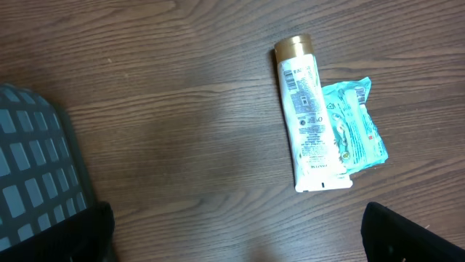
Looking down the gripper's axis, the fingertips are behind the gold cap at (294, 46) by 23.9 cm.
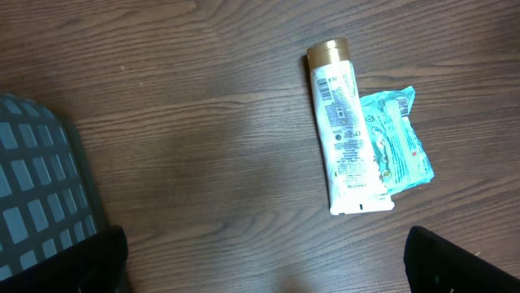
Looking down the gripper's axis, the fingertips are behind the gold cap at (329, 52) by 23.9 cm.
